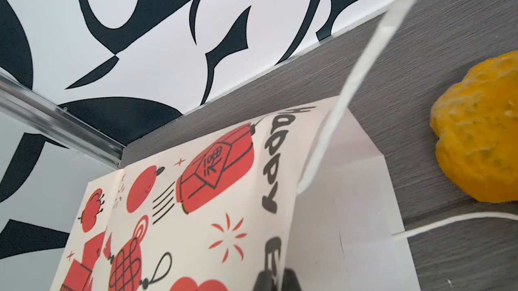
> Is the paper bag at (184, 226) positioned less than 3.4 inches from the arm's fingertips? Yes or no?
yes
